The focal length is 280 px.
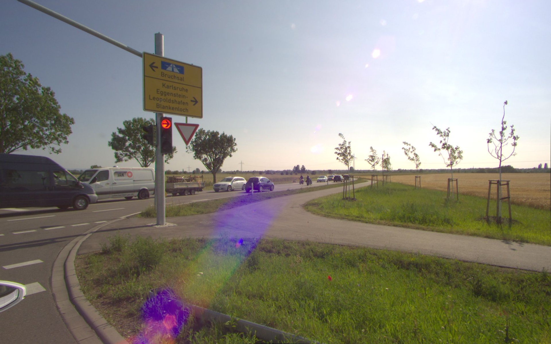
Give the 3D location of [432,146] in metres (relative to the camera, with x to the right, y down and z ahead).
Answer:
(12.46, -2.36, 22.41)

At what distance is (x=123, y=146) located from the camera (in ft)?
124

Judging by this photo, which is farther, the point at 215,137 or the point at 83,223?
the point at 215,137

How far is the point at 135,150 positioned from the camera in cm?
3997

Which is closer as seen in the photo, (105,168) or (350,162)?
(105,168)

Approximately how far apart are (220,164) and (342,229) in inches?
1743

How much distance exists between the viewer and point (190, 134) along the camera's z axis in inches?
383

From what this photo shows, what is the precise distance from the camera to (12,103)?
89.9ft

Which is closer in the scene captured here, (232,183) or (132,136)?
(232,183)

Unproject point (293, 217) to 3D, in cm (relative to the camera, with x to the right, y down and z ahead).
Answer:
(76, 167, 1230)

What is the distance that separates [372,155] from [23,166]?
3046 centimetres

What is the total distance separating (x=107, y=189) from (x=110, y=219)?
31.1 ft

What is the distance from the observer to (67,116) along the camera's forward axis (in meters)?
28.7

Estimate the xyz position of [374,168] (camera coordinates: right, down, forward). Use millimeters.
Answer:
(11567, -989, 32890)

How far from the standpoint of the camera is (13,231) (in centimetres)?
798

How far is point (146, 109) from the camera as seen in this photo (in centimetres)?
877

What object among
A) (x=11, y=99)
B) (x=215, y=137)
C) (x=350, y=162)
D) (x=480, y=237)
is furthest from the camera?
(x=215, y=137)

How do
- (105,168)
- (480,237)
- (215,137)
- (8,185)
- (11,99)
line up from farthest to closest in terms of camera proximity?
(215,137), (11,99), (105,168), (8,185), (480,237)

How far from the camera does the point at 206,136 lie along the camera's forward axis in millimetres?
49739

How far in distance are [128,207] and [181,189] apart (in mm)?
9546

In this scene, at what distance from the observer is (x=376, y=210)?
1404 cm

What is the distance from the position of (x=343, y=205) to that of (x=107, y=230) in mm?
11572

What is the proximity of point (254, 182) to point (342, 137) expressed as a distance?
982 cm
